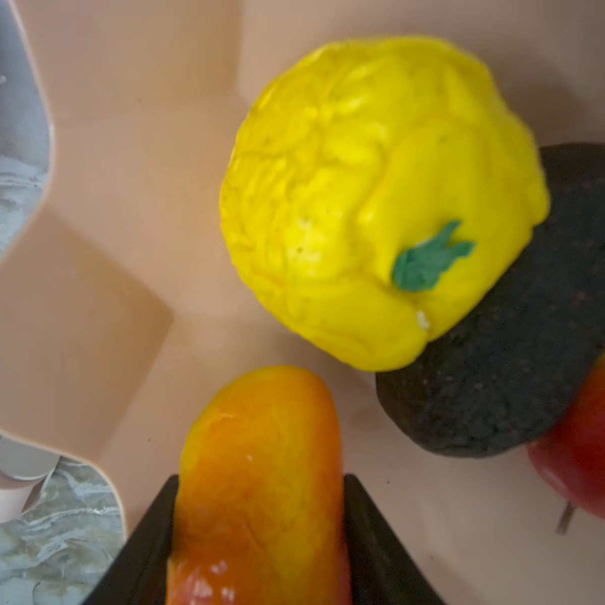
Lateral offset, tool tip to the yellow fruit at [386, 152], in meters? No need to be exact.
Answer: right 0.02
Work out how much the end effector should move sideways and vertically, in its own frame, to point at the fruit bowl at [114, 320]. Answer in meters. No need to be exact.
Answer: left 0.04, up 0.04
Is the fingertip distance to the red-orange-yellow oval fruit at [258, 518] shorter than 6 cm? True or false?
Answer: True.
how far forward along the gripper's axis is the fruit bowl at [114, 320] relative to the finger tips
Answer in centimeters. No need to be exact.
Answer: 3
